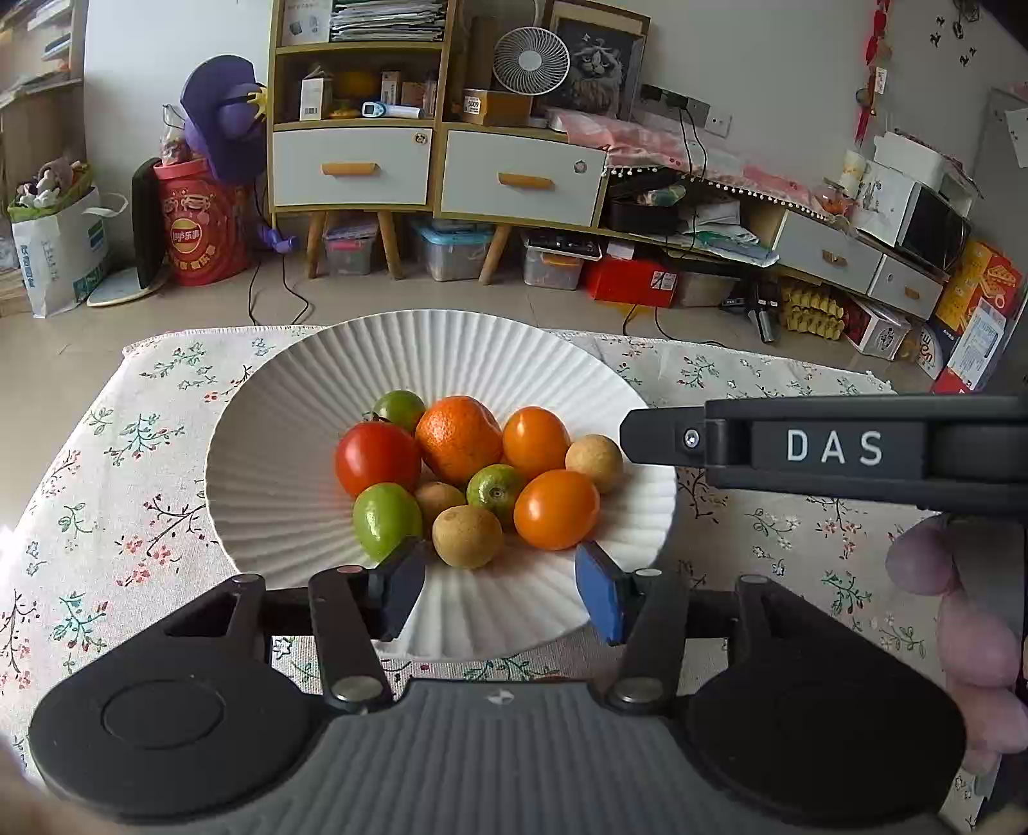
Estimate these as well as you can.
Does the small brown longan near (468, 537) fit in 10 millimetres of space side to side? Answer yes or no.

No.

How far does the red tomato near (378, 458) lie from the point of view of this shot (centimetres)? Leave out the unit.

19.4

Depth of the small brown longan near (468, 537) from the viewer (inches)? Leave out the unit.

6.8

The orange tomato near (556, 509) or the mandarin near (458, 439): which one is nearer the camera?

orange tomato

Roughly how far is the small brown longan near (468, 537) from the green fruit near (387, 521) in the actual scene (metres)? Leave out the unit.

0.030

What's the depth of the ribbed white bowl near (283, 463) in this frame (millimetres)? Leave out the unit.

201

